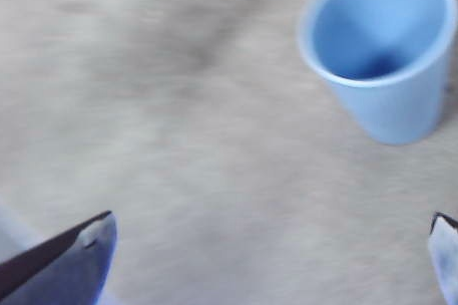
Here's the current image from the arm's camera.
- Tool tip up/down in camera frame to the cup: Up.
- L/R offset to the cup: 7 centimeters right.
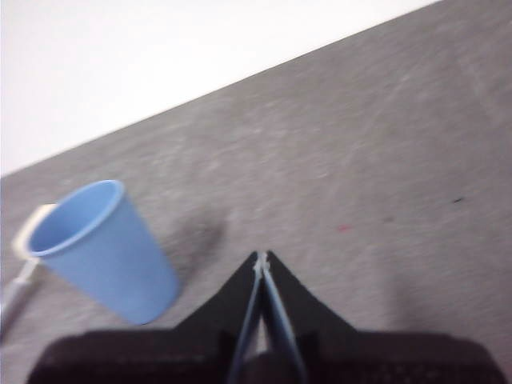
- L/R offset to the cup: 12 centimeters left.
